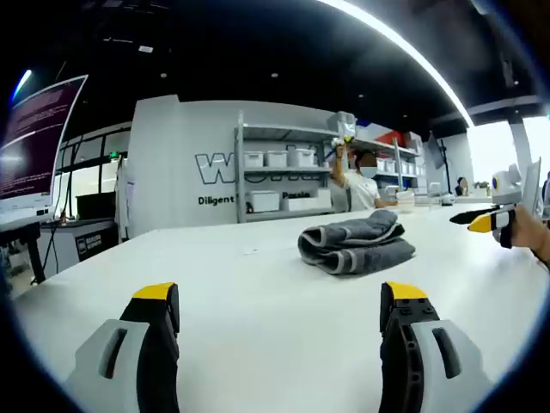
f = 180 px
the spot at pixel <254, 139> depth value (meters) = 2.7
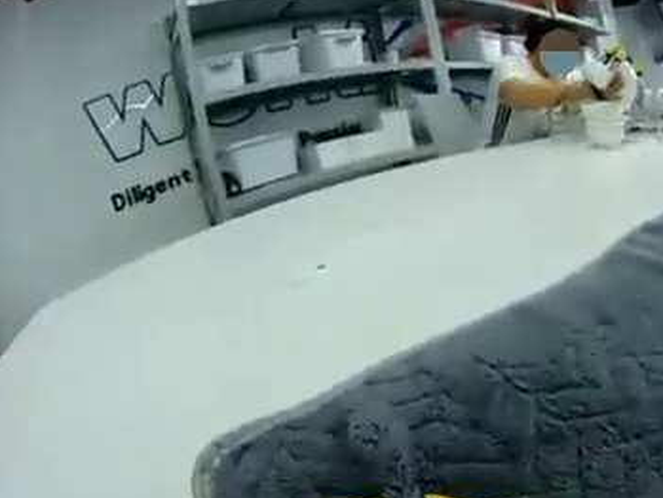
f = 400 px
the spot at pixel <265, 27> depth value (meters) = 2.5
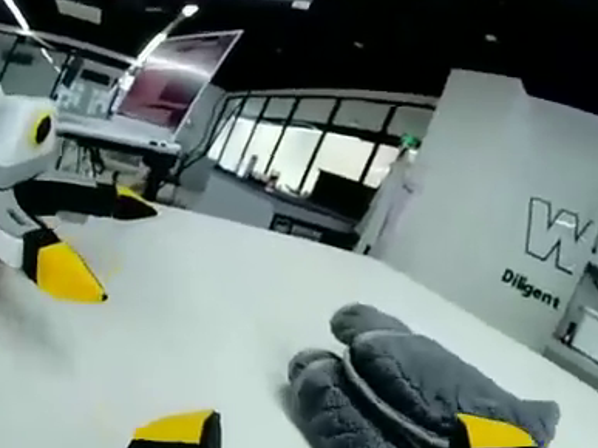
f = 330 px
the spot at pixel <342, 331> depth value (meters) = 0.2
